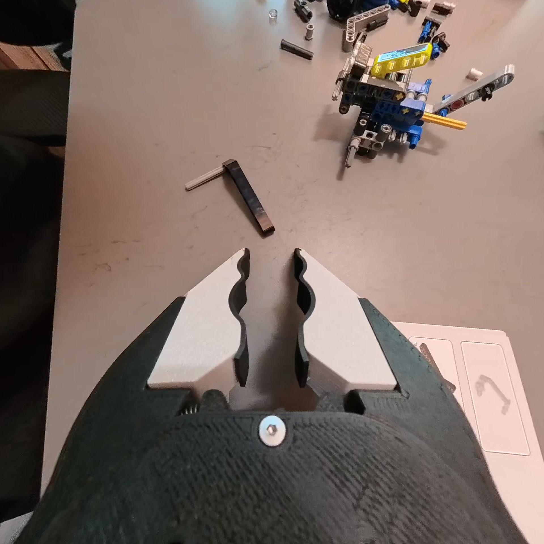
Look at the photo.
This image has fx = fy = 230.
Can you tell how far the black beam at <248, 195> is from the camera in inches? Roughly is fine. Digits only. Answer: 6
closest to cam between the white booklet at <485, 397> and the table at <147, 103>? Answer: white booklet
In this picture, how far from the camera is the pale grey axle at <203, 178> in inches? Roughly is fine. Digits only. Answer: 7
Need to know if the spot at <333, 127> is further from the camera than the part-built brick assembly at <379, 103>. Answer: Yes
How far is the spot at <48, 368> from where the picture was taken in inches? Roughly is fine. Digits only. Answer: 6
